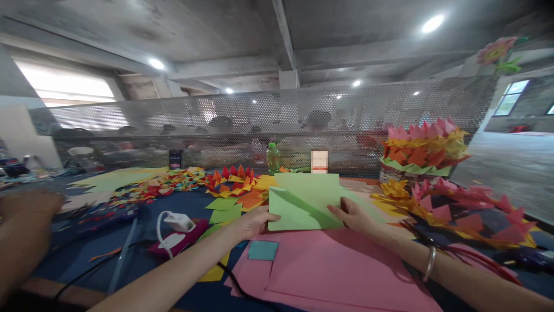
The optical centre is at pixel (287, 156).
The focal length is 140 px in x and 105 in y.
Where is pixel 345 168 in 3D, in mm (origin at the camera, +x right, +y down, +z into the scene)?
(301, 84, 708)

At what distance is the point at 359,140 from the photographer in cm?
236.7

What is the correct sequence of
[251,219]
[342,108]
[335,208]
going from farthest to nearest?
[342,108] > [335,208] > [251,219]

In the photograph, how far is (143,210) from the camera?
0.437m

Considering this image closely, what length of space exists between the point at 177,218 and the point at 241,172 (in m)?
0.359

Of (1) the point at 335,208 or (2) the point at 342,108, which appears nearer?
(1) the point at 335,208

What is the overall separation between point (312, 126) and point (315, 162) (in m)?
0.768

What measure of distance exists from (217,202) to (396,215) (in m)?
0.539

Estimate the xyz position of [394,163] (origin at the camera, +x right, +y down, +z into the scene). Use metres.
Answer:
(0.346, 0.029, 0.440)

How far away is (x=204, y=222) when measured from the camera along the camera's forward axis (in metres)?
0.347

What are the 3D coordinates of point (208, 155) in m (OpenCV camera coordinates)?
(-0.568, -0.014, 0.970)

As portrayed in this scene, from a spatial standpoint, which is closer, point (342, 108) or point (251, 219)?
point (251, 219)

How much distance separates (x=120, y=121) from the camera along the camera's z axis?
12.148ft

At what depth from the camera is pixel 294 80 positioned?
3.802 metres

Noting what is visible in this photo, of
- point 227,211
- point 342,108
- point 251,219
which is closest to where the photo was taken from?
point 251,219

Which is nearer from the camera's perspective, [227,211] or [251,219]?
[251,219]

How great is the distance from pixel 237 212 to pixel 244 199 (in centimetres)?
7.0

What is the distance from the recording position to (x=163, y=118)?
465.7cm

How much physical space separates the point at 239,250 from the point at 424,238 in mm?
397

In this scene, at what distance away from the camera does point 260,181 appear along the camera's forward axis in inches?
23.50

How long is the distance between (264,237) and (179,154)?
76.3 cm

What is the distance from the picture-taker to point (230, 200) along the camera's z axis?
1.515 feet

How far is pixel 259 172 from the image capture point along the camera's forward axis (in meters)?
0.735
